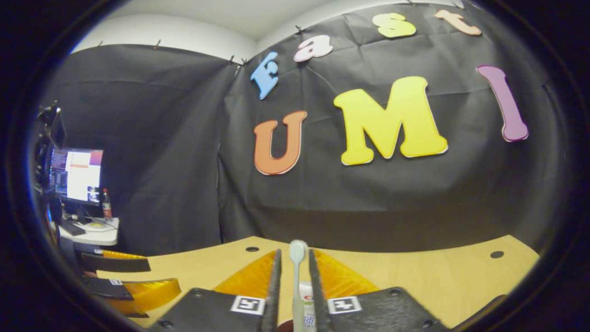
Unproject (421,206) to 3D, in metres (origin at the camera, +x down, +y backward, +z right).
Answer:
(0.128, -0.406, 0.359)

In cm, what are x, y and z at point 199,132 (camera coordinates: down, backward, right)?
(-24.6, -101.3, -60.7)

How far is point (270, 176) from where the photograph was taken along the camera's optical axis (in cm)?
80.2

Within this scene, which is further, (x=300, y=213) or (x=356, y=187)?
(x=300, y=213)

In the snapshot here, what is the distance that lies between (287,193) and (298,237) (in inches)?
8.28

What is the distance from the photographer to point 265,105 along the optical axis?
3.079 ft

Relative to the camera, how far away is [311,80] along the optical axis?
757mm

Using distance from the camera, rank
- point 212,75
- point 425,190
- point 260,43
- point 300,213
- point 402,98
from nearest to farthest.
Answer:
point 425,190
point 402,98
point 300,213
point 212,75
point 260,43

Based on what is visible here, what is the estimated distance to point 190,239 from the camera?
0.797 meters

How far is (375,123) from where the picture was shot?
1.746ft

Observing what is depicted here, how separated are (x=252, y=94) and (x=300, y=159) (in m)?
0.653

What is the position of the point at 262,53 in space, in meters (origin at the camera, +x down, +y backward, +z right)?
(-0.979, -1.109, -0.247)

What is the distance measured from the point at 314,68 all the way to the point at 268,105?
13.04 inches

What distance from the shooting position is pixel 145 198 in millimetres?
754

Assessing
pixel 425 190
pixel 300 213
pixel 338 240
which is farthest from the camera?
pixel 300 213

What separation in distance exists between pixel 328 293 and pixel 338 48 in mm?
975

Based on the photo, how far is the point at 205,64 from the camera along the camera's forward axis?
1078mm

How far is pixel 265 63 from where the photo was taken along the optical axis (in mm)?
1052

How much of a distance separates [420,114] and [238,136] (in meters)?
0.928

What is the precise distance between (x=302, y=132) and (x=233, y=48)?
4.987 ft

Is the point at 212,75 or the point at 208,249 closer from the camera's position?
the point at 208,249

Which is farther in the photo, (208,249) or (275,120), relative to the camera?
(275,120)

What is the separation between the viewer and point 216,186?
1.022 metres
